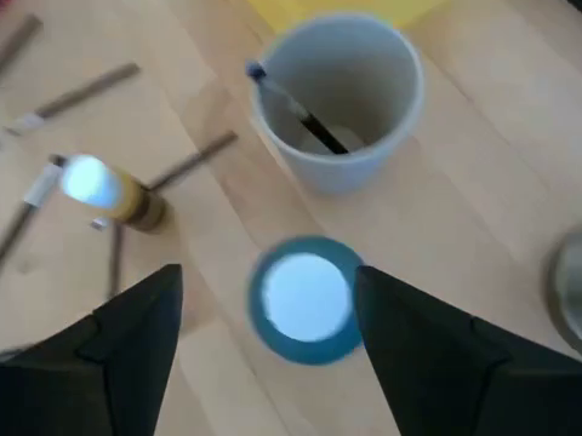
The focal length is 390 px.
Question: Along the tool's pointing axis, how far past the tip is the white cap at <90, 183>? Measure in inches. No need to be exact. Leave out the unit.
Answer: 5

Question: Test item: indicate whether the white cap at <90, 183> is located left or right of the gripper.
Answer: left

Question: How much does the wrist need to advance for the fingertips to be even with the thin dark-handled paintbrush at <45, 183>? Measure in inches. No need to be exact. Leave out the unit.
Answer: 9

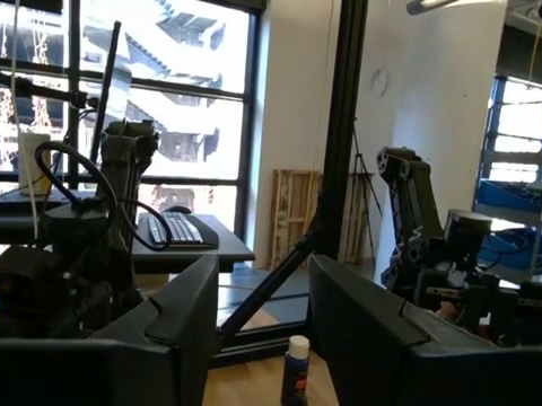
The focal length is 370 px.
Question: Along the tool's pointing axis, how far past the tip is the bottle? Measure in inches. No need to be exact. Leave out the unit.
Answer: 12

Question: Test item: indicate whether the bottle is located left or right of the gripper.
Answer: right

